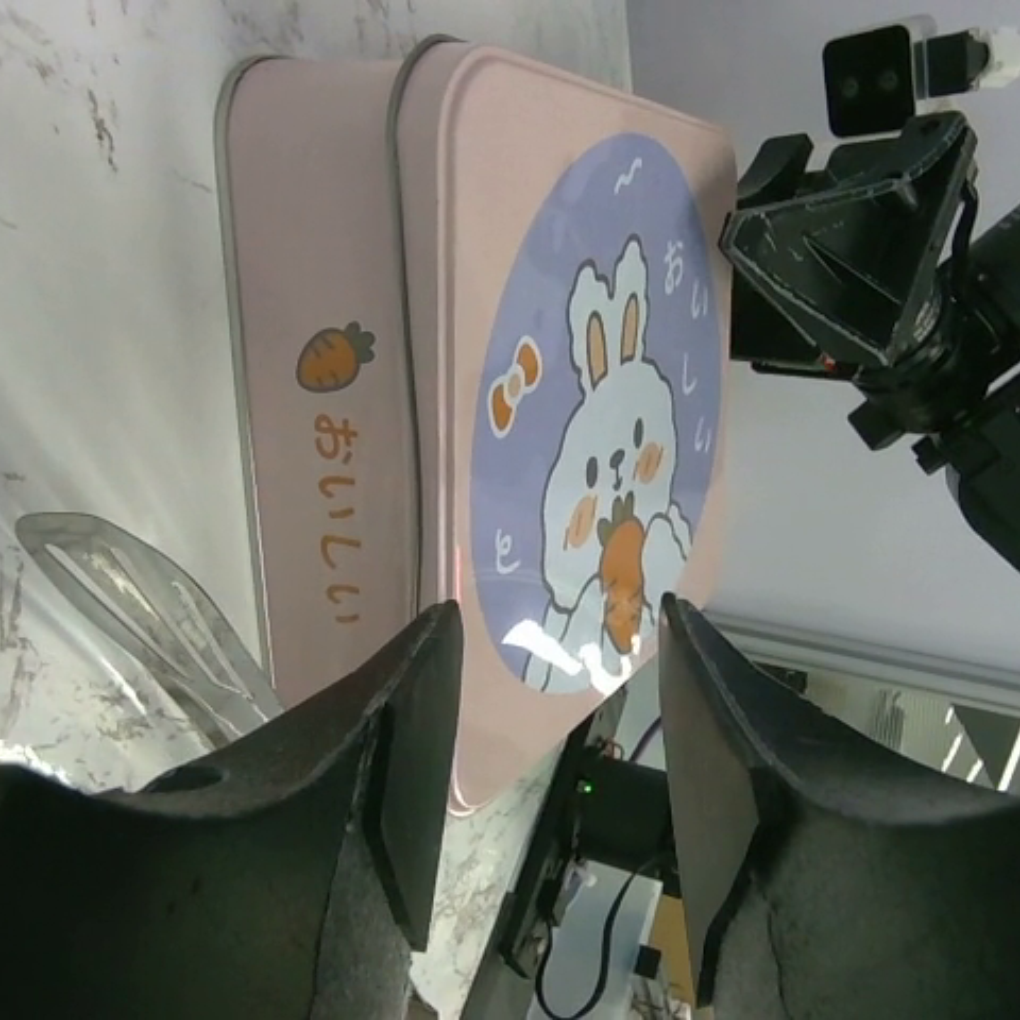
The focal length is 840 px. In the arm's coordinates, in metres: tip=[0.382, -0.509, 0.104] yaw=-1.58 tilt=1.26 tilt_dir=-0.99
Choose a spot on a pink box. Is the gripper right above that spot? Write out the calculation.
Pink box: at (494, 202)
Spot straight below the gripper: (168, 554)
Offset right in the image ≈ 0.039 m
Offset up in the image ≈ 0.071 m
Image right, in the arm's axes = (cos(yaw), sin(yaw)) = (cos(-1.58), sin(-1.58)) = (-0.009, -1.000)
Image up, in the arm's axes = (-sin(yaw), cos(yaw)) = (1.000, -0.009)
Move = offset right × image right + offset up × image up = 0.039 × (-0.009, -1.000) + 0.071 × (1.000, -0.009) = (0.071, -0.040) m
Goal = tip + move = (0.382, -0.509) + (0.071, -0.040) = (0.453, -0.549) m
Distance to move = √(0.071² + (-0.040)²) = 0.081 m
Lined up (within 0.02 m)? 0.081 ≥ 0.02, so no
